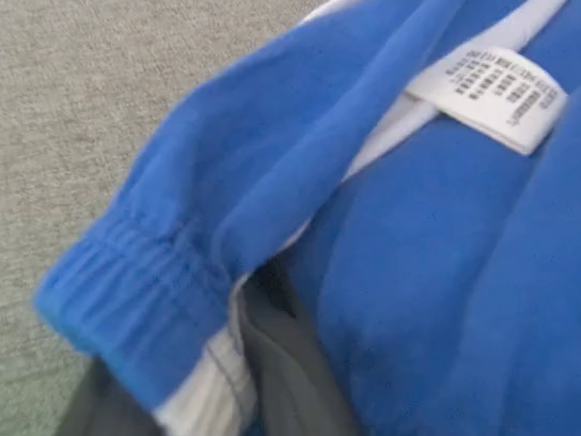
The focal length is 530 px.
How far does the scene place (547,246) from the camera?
112 mm

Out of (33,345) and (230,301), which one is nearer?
(230,301)

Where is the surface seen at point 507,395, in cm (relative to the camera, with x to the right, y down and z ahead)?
(3.6, 2.9, 9.4)

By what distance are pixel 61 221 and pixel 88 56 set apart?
0.06 m

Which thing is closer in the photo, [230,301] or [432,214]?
[230,301]

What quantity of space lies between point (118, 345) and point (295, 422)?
0.02 metres

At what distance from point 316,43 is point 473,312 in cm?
7.0

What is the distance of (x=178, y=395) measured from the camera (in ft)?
0.23

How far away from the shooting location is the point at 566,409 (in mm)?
93

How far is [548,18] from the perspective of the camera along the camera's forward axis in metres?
0.17

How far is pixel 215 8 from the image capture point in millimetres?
174

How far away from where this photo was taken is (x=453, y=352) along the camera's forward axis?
0.10m

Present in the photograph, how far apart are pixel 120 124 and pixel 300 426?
100mm

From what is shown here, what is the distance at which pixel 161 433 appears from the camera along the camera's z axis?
6.7cm

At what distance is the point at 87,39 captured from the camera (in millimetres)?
157

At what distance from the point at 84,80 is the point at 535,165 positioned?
12.0 cm

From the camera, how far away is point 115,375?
67mm

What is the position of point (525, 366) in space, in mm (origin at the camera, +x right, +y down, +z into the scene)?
(40, 25, 97)

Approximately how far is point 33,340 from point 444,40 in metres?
0.12

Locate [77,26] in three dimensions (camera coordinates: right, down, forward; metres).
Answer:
(-0.070, -0.063, 0.161)
